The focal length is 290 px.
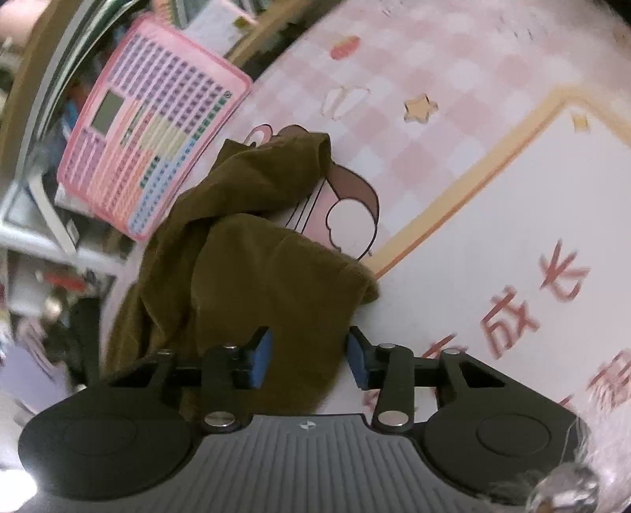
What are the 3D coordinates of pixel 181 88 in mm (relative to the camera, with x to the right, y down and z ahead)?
(-165, -233, 319)

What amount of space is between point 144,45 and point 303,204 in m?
0.34

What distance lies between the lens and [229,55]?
33.2 centimetres

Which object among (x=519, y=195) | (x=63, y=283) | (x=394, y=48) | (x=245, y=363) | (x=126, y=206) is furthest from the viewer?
(x=63, y=283)

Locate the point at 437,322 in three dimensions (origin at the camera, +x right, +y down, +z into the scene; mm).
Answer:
(66, 30, 135)

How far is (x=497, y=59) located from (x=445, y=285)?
0.538ft

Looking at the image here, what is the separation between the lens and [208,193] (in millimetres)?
208

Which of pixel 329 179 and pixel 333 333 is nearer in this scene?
pixel 333 333

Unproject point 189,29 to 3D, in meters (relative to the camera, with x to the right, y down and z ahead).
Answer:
(-0.159, -0.322, 0.288)

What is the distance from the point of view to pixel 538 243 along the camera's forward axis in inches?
4.27

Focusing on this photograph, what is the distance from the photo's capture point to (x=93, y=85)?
0.31 meters

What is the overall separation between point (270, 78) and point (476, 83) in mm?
257

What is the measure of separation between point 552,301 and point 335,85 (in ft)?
0.78

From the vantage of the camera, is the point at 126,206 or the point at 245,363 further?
the point at 126,206

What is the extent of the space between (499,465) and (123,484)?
6.7cm

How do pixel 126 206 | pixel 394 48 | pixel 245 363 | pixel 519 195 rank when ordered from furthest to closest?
pixel 126 206 > pixel 394 48 > pixel 519 195 > pixel 245 363

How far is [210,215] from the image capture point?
214 mm

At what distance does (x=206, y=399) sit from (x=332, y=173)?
0.586 feet

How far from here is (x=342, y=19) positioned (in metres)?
0.26

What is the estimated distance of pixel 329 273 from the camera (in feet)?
0.48

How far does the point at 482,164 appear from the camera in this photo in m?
0.14

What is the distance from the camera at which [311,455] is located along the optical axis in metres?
0.05

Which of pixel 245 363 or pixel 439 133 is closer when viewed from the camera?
pixel 245 363
